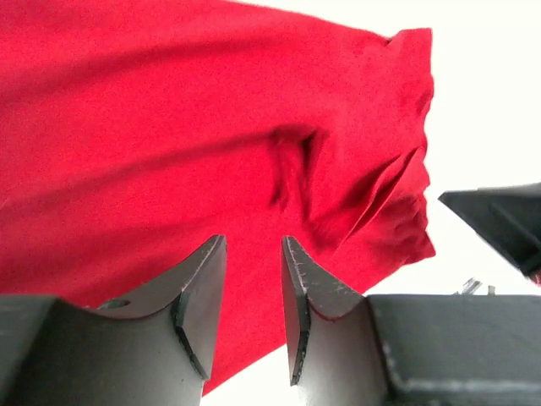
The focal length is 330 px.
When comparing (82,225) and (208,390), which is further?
(208,390)

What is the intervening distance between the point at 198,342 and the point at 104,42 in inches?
5.82

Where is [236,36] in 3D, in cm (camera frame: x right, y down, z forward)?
(-1.8, -10.8, 21.1)

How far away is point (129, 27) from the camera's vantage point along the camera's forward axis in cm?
16.8

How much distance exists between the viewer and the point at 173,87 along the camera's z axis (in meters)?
0.186

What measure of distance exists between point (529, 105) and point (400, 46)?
424 millimetres

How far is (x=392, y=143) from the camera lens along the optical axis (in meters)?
0.337

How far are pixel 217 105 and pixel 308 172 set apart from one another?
88mm

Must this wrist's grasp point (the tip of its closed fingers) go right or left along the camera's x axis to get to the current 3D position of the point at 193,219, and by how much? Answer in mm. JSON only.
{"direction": "left", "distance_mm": 37}

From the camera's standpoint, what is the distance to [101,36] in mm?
159

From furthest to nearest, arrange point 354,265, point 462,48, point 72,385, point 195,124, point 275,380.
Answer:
point 462,48, point 354,265, point 275,380, point 195,124, point 72,385

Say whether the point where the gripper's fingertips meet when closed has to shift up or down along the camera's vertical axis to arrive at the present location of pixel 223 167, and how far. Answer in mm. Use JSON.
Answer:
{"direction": "up", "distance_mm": 41}

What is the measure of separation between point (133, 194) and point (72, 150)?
36mm

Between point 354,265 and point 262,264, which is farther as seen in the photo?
point 354,265

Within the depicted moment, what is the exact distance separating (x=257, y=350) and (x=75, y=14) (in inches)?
8.93

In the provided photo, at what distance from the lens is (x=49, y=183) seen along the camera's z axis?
0.148 m

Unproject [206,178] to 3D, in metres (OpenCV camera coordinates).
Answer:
(-0.035, -0.017, 0.204)

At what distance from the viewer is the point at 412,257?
36.8 cm

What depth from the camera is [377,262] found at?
327 millimetres

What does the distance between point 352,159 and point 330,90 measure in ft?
0.207

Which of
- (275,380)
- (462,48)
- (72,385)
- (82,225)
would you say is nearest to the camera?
(72,385)

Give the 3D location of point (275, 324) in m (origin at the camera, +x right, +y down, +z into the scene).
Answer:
(0.009, 0.089, 0.249)

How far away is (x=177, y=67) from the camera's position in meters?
0.187

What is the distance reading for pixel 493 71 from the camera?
1.837 feet

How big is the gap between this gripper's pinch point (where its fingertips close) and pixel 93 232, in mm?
79

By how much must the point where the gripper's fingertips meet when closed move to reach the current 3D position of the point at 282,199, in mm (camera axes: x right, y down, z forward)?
(19, -22, 95)

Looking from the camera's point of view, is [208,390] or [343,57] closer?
[208,390]
